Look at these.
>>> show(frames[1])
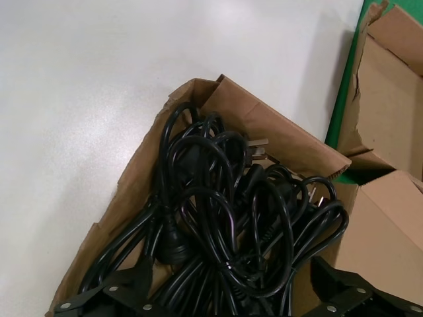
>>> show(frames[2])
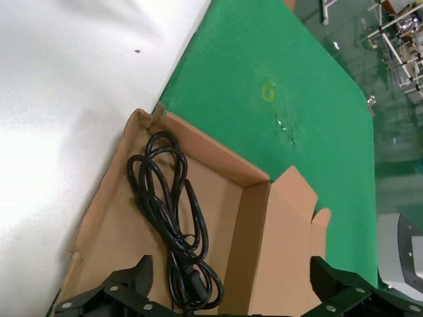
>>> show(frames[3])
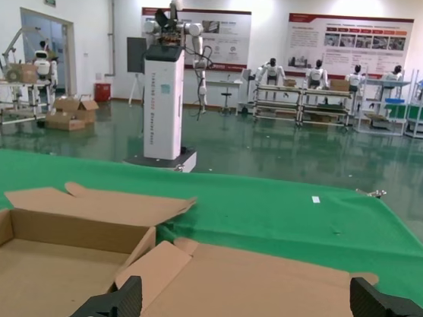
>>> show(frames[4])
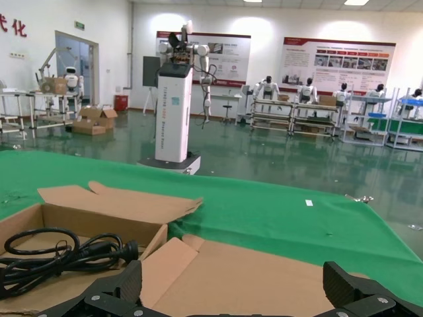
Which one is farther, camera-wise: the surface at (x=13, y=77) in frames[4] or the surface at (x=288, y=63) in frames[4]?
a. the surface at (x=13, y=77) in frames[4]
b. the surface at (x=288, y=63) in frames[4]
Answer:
b. the surface at (x=288, y=63) in frames[4]
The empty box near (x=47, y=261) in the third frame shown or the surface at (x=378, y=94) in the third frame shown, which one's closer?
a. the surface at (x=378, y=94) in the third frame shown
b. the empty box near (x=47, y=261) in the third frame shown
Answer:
b. the empty box near (x=47, y=261) in the third frame shown
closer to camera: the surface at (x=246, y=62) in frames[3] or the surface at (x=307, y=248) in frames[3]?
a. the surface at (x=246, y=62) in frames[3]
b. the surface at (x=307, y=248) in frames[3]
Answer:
b. the surface at (x=307, y=248) in frames[3]
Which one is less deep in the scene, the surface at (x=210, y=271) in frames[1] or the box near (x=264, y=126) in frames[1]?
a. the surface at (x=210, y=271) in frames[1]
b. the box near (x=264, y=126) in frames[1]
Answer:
a. the surface at (x=210, y=271) in frames[1]
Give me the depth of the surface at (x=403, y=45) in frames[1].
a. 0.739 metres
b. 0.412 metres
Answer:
b. 0.412 metres
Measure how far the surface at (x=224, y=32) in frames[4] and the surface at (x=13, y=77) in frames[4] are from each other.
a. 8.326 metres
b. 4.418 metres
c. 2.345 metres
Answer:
b. 4.418 metres
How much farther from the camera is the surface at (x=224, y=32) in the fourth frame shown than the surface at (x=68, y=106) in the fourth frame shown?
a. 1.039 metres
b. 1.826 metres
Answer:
a. 1.039 metres
